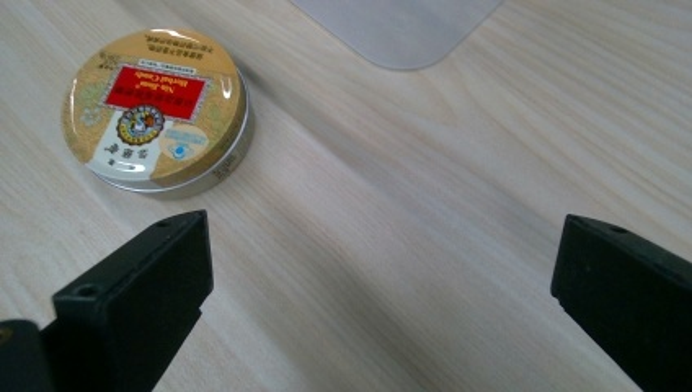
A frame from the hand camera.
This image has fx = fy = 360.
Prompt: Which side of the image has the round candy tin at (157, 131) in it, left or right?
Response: left

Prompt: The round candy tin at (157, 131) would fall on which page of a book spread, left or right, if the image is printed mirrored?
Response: right

